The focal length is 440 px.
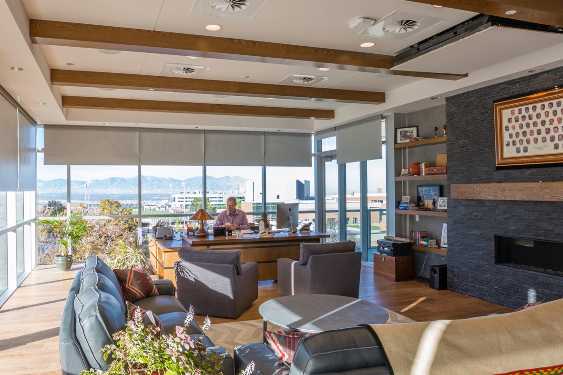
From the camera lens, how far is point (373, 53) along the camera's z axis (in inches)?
203

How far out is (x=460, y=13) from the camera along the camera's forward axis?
4034 mm

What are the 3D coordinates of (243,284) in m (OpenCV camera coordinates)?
(-0.45, 1.11, 4.96)

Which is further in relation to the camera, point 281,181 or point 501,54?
point 281,181

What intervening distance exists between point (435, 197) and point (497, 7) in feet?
12.7

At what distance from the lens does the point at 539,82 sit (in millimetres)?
5267

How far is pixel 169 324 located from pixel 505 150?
4.51m

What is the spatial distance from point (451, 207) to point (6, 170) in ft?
19.5

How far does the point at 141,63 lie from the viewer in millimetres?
5120

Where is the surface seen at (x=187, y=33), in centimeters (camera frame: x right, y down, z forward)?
(-93, -150, 419)

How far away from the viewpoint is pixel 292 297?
3709 mm

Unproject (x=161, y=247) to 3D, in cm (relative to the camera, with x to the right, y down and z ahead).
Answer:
(-161, 79, 564)

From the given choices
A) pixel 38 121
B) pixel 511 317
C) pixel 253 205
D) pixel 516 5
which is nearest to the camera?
pixel 511 317

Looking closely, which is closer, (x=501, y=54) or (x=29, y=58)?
(x=29, y=58)

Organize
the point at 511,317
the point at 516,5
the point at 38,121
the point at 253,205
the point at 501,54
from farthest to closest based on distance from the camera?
1. the point at 253,205
2. the point at 38,121
3. the point at 501,54
4. the point at 516,5
5. the point at 511,317

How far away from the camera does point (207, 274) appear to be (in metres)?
4.73

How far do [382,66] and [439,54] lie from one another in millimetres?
611

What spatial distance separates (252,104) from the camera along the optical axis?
7.69 m

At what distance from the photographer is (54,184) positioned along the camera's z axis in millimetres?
7690

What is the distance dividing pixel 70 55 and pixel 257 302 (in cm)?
367

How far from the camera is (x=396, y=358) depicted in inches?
73.8

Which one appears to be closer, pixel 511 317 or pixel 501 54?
pixel 511 317

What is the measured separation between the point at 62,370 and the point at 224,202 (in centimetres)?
701
